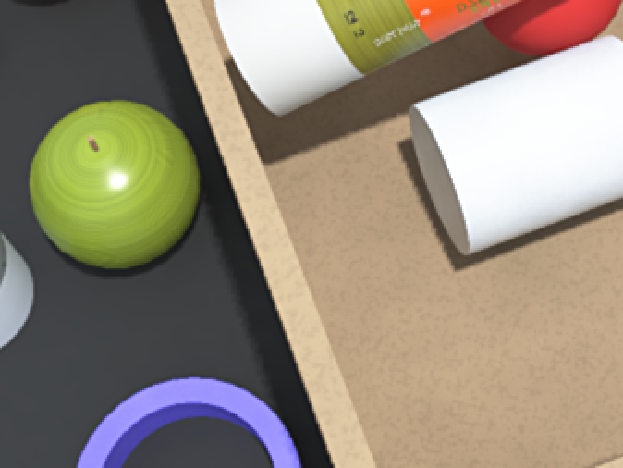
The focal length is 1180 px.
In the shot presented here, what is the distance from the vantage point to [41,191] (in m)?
0.516

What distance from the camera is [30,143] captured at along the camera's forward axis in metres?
0.594

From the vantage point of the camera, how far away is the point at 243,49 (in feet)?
1.523

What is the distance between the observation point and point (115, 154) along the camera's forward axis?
50.7cm

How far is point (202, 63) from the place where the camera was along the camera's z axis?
40.4cm

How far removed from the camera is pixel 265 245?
0.375 meters

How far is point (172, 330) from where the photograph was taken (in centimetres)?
54.8
